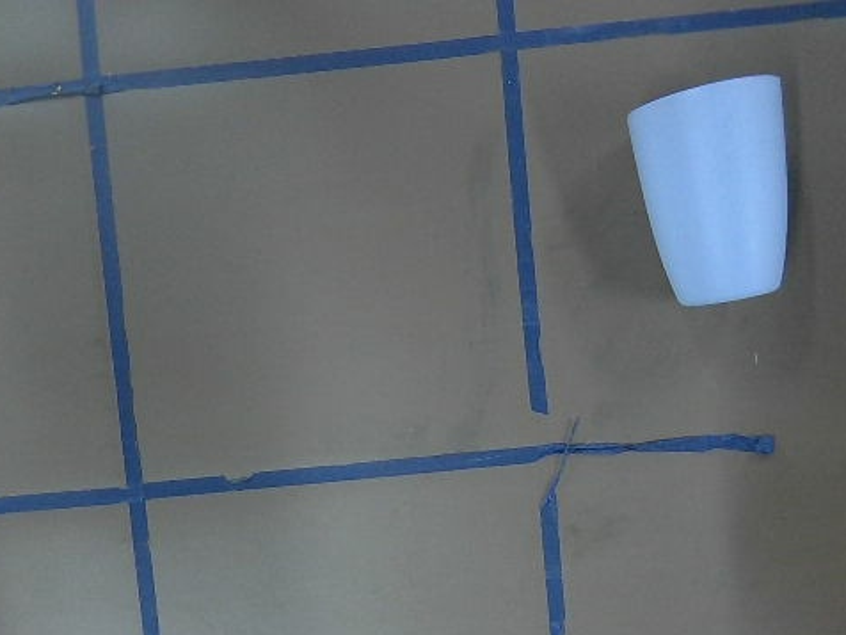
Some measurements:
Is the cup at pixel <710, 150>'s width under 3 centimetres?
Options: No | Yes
No
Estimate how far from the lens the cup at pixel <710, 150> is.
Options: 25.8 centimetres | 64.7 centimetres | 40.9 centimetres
40.9 centimetres
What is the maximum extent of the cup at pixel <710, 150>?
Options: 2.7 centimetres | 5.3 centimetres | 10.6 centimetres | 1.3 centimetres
10.6 centimetres
